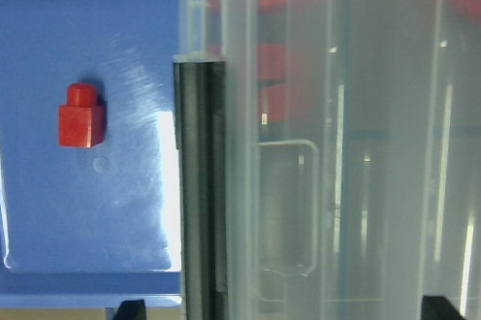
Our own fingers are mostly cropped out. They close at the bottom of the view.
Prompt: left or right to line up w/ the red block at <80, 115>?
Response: left

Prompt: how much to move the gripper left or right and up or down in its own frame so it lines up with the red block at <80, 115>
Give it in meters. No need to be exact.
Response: left: 0.16 meters / up: 0.06 meters

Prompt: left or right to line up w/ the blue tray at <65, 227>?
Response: left

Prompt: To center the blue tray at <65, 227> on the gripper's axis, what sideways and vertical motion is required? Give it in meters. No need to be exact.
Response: left: 0.20 meters / down: 0.06 meters

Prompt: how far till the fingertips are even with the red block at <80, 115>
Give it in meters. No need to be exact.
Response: approximately 0.25 meters

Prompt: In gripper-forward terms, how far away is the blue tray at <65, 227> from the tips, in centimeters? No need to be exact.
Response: approximately 29 centimeters

